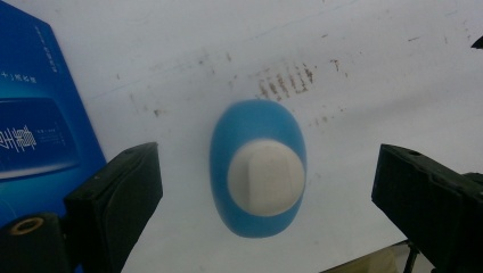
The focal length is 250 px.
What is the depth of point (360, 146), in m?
0.300
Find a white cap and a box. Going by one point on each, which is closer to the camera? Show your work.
White cap: at (265, 172), depth: about 10.2 cm
Box: at (50, 152), depth: about 20.6 cm
Depths: 10.2 < 20.6
Closer: white cap
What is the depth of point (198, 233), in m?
0.301
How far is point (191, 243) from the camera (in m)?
0.302
